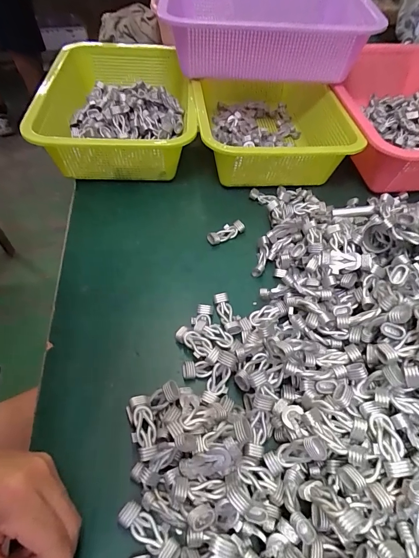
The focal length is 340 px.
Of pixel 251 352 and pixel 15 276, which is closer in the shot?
pixel 251 352

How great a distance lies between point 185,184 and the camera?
45.1cm

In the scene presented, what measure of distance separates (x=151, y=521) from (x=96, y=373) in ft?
0.39

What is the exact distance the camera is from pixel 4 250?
125.1 centimetres

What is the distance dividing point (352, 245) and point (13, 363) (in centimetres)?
97.2

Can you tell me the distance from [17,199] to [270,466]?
5.669ft

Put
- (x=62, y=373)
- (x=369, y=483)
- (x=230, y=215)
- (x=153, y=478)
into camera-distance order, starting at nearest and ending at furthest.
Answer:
(x=369, y=483) < (x=153, y=478) < (x=62, y=373) < (x=230, y=215)

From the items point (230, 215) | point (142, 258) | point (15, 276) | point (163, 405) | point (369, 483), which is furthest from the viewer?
point (15, 276)

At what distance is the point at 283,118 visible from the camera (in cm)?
54.5

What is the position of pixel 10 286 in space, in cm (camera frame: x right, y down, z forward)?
(-66.4, 2.6, 114.7)

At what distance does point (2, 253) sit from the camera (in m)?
1.23

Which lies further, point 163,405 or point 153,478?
point 163,405

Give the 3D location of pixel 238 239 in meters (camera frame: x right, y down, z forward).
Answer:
(0.033, -0.045, 0.394)

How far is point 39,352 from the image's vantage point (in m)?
1.00

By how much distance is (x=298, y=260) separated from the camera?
0.35 metres

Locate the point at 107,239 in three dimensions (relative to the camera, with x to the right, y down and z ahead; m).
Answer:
(-0.113, -0.044, 0.381)

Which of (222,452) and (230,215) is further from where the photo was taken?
(230,215)

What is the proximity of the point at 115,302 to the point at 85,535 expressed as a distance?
0.608 feet

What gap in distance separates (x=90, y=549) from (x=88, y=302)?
194 mm

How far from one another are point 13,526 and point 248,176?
0.40m

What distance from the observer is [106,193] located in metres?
0.43

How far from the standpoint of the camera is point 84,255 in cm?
36.9

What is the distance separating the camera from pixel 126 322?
0.33m
